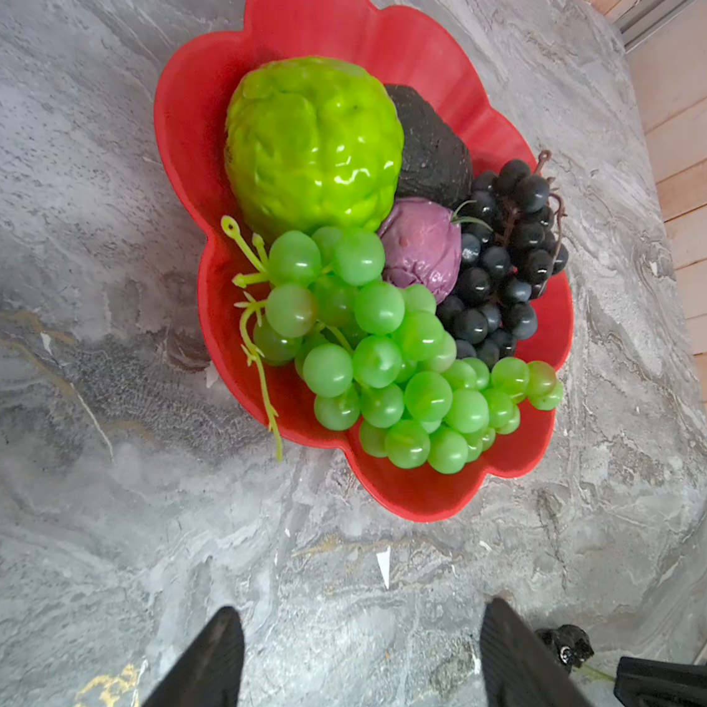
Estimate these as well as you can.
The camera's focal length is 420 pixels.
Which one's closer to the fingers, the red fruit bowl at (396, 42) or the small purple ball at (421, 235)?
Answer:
the small purple ball
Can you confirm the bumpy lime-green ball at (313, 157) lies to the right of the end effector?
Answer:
no
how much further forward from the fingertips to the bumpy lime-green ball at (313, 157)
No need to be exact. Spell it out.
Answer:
eleven centimetres
